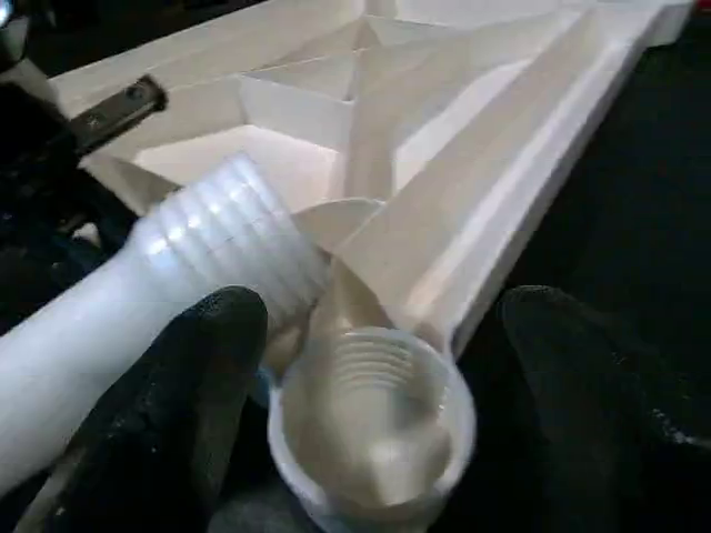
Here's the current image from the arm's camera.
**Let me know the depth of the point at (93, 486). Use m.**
It's 0.053 m away.

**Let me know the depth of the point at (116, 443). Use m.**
It's 0.056 m away.

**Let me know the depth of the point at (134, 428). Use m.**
It's 0.059 m away.

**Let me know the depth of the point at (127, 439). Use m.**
It's 0.057 m away.

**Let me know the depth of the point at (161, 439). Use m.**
It's 0.060 m away.

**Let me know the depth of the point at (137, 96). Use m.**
It's 0.153 m away.

